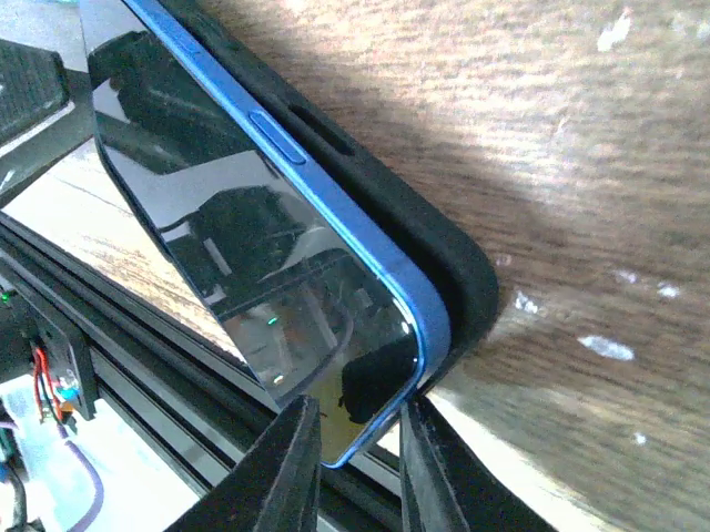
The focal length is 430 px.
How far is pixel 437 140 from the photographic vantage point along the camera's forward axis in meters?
0.087

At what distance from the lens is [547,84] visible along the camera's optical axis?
0.235 ft

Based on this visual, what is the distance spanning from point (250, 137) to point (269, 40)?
35 millimetres

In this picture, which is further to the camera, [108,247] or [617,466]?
[108,247]

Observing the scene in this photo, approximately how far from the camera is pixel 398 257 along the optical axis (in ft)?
0.263

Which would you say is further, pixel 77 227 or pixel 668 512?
pixel 77 227

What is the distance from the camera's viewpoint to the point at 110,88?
0.130 metres

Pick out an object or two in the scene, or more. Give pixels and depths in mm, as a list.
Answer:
- black phone case (449, 278): 83 mm

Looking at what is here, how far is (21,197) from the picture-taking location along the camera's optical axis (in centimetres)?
29.1

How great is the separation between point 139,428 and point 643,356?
0.878 feet

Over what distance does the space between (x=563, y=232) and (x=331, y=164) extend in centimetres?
4.7

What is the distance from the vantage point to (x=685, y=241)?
6.5cm

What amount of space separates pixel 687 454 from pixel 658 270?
33mm

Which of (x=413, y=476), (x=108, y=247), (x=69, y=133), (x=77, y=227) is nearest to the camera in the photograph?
(x=413, y=476)

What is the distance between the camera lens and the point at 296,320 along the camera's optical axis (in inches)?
4.04

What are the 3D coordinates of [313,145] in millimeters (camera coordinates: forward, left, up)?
(93, 8, 26)

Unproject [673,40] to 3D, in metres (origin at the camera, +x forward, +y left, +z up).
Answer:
(0.060, -0.045, 0.032)

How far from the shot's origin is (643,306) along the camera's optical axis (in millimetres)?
71
